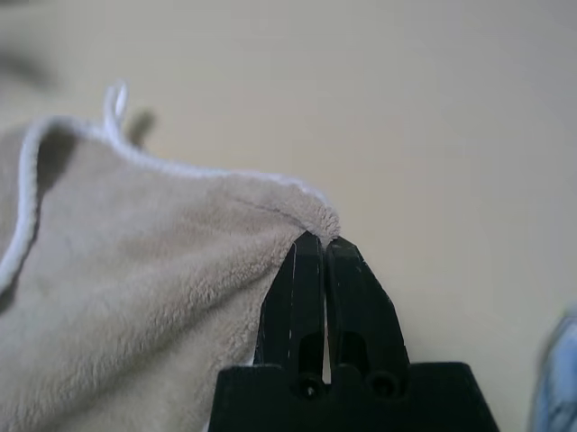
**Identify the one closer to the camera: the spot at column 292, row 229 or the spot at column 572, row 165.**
spot at column 292, row 229

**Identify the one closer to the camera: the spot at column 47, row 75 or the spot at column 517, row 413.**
spot at column 517, row 413

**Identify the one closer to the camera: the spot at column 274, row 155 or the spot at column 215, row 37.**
spot at column 274, row 155

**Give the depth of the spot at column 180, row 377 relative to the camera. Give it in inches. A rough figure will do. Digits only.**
6

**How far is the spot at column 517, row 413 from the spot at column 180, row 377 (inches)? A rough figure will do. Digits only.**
7

